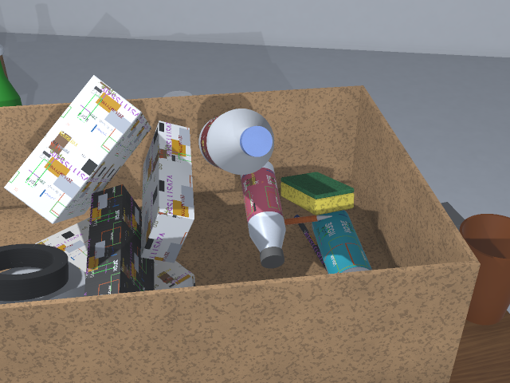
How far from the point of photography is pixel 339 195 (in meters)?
0.826

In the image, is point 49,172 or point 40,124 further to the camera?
point 40,124

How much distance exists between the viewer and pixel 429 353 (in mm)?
650

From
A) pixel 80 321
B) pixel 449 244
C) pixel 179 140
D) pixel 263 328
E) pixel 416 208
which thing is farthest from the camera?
pixel 179 140

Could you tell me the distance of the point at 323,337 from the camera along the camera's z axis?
61.5 cm

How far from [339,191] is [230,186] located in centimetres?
21.2

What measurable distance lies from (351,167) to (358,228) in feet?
0.403

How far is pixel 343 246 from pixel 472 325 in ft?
0.587

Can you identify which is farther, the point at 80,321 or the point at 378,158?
the point at 378,158

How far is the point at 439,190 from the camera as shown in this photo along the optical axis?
2.441 meters

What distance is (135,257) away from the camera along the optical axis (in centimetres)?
72.4

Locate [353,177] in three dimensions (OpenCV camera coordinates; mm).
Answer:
(155, -22, 986)

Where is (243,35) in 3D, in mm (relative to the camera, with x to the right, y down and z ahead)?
(-68, -921, 3690)

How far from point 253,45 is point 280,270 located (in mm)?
3041

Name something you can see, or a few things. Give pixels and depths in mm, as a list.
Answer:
- box (166,193): 720 mm
- pen (311,241): 869 mm

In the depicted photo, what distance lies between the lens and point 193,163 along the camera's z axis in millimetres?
943

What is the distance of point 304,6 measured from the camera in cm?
354.5

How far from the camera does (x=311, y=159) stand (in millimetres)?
968
